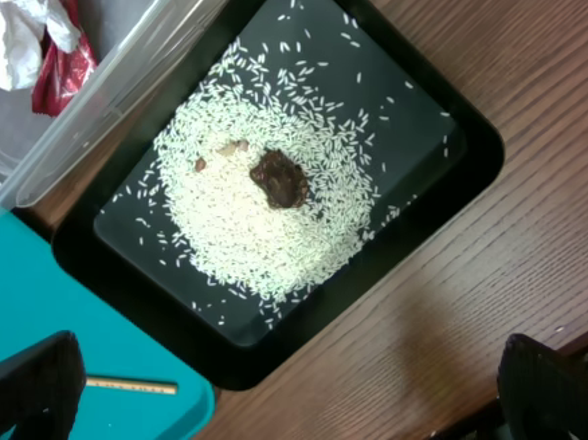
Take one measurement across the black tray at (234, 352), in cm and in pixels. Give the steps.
True size ~ 27.8 cm
Opposite edges: (129, 317), (405, 41)
Size in the image = sqrt((405 - 129)**2 + (317 - 41)**2) = 390 px
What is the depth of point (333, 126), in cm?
30.0
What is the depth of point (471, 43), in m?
0.28
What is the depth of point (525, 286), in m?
0.33
